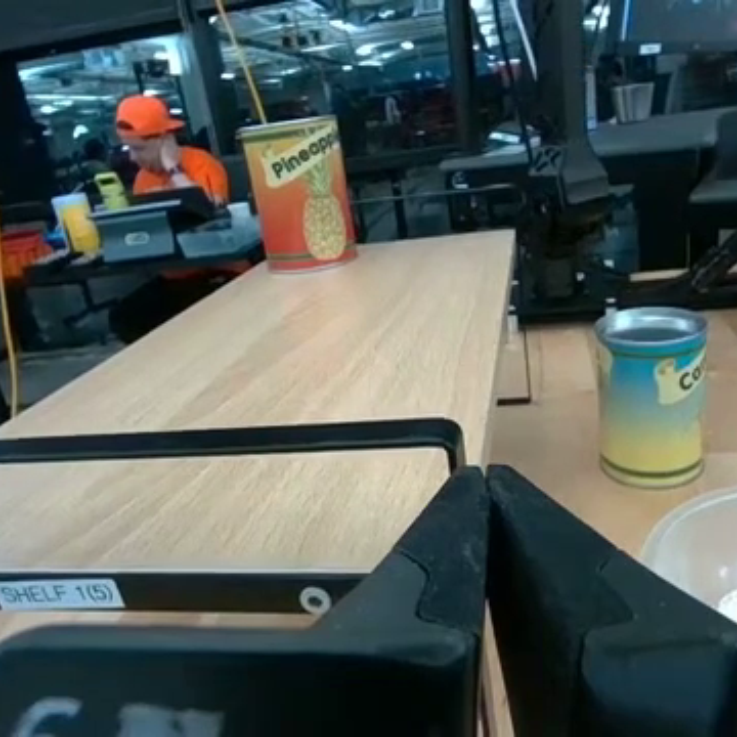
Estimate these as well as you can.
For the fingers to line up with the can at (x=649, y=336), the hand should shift 0.129 metres right.
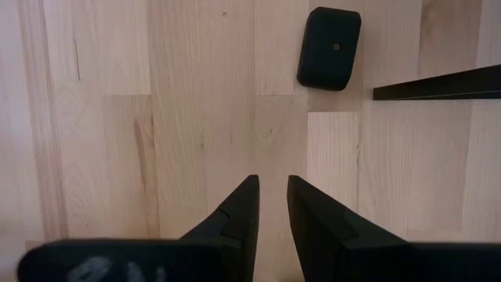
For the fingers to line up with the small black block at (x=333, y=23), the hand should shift 0.055 metres right.
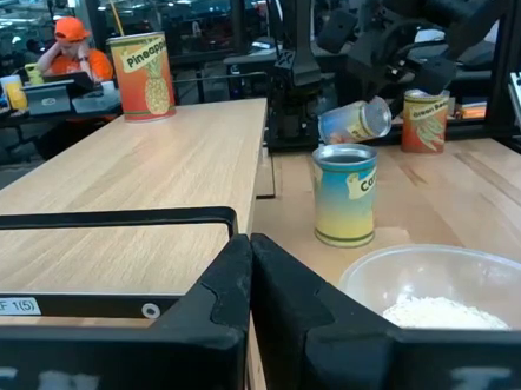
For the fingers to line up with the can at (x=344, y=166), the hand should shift 0.125 metres right.
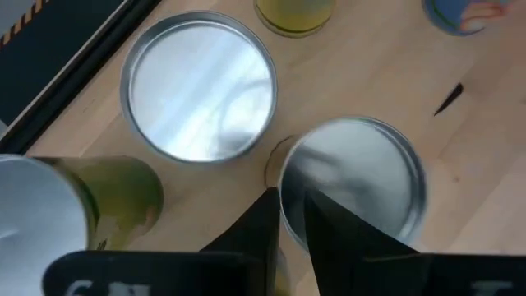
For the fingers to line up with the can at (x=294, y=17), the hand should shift 0.011 metres right.
